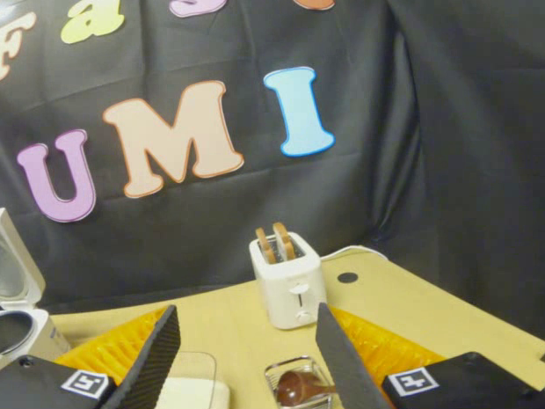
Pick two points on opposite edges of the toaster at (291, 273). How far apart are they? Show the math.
True size: about 12.4 cm
Opposite edges: (259, 284), (320, 265)
Apparent size = sqrt((320 - 259)^2 + (284 - 265)^2) = 64 px
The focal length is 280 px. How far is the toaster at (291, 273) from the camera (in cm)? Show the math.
Distance from the camera = focal length * true size / apparent size = 280 * 12.4 / 64 = 54.2 cm
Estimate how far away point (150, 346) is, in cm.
9.4
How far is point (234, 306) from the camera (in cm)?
66.3
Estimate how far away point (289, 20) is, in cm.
78.5
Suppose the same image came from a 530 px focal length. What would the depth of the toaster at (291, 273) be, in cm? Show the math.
Distance from the camera = focal length * true size / apparent size = 530 * 12.4 / 64 = 102.7 cm
